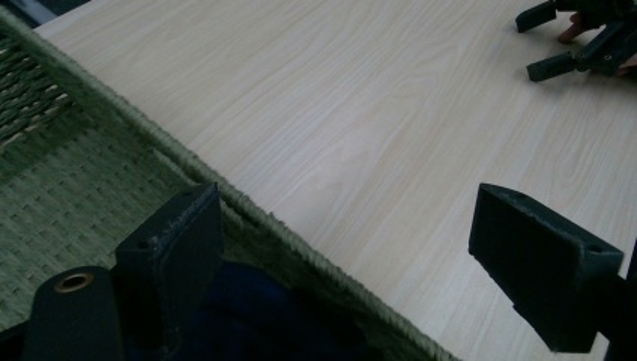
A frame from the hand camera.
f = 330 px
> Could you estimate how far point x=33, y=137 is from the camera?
28.1 cm.
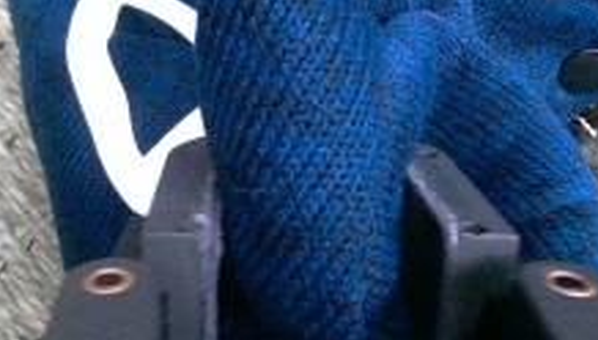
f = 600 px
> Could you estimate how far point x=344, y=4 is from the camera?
8.4 cm.
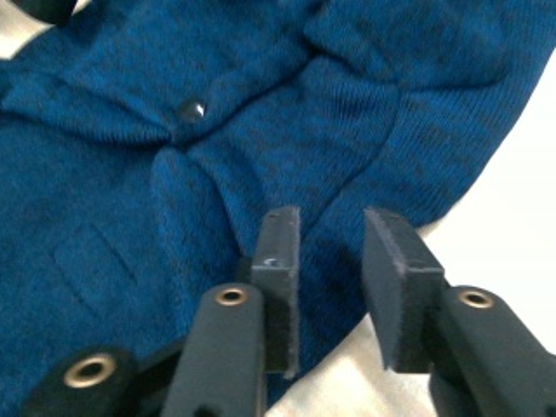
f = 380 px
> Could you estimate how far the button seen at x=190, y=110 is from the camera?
13.2 cm.
